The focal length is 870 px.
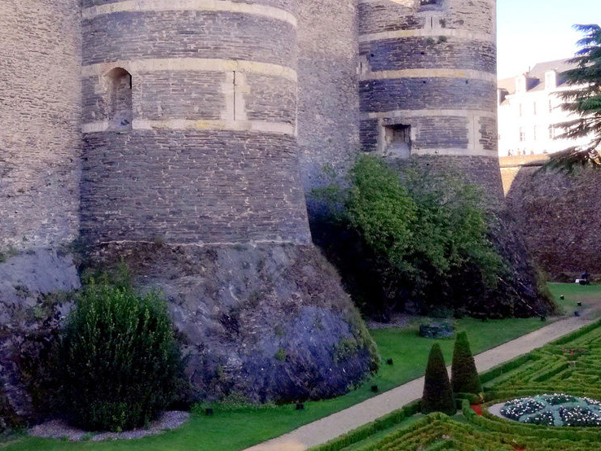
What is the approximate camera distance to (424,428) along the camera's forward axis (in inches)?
632

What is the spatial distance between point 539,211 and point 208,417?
2827 cm

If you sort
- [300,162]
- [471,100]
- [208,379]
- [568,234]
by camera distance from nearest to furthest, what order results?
[208,379] → [300,162] → [471,100] → [568,234]

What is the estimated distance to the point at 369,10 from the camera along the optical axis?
29.9 metres

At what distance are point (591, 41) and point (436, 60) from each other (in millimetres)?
6287

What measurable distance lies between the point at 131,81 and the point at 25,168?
3.00 m

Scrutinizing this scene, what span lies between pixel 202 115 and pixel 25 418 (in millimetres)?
7049

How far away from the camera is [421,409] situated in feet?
56.9

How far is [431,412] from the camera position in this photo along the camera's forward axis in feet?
56.4

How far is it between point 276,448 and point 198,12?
9021 millimetres

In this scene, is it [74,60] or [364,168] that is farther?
[364,168]

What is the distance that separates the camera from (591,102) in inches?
1204

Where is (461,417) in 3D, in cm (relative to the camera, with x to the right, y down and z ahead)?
(298, 360, 1717)

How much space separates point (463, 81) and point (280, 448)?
1823cm

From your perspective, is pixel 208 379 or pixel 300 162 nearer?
pixel 208 379

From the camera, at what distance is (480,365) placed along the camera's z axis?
860 inches

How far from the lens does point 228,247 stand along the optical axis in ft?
59.5

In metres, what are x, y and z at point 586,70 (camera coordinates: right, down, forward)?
(9.91, -5.47, 31.60)

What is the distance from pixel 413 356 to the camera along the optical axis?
22.7 meters

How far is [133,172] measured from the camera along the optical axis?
18049 mm

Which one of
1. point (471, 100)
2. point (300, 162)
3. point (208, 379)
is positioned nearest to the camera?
point (208, 379)

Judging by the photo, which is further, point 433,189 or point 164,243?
point 433,189

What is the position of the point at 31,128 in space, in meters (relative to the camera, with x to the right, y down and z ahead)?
(-5.54, -2.00, 17.25)
